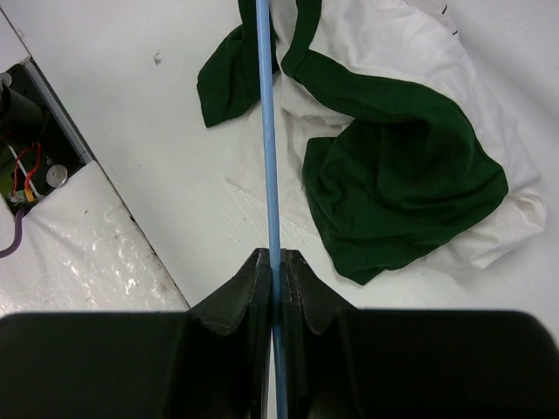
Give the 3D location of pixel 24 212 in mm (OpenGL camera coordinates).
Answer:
(-325, -6, -438)

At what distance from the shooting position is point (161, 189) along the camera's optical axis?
0.41 m

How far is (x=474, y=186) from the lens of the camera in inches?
10.81

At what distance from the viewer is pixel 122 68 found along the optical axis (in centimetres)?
46.0

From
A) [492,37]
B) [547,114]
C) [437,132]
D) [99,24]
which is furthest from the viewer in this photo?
[99,24]

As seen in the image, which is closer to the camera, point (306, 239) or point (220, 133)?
point (306, 239)

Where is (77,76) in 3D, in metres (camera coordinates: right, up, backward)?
(-0.275, 0.182, -0.469)

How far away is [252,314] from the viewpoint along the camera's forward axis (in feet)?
0.27

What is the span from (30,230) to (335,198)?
1.261ft

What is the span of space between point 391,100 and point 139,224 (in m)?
0.31

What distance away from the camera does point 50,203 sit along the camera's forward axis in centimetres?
43.5

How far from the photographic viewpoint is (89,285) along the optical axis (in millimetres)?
404

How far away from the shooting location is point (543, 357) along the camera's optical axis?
0.03 metres

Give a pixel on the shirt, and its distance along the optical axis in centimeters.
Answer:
[410,166], 30.5 centimeters

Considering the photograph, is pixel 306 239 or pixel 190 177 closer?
pixel 306 239

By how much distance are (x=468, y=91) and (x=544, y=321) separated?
23.3 cm

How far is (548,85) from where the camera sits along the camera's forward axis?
36.7 cm

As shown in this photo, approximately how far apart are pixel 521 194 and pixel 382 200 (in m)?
0.12

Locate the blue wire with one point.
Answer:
[269, 131]
